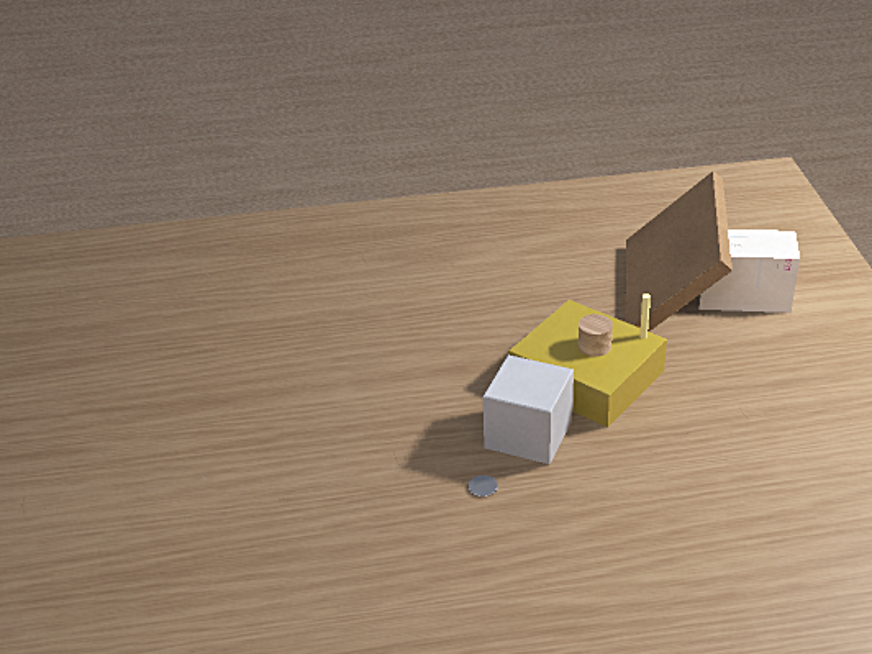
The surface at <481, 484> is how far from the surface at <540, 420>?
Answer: 6.1 centimeters.
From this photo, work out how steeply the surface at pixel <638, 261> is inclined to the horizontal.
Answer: 46 degrees.
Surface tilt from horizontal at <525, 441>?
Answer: 90 degrees.
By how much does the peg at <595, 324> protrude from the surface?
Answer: 2.1 centimeters.
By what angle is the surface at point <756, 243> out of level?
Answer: 0 degrees.
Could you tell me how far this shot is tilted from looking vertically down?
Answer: 53 degrees.
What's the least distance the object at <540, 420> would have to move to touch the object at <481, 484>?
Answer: 2.7 centimeters.
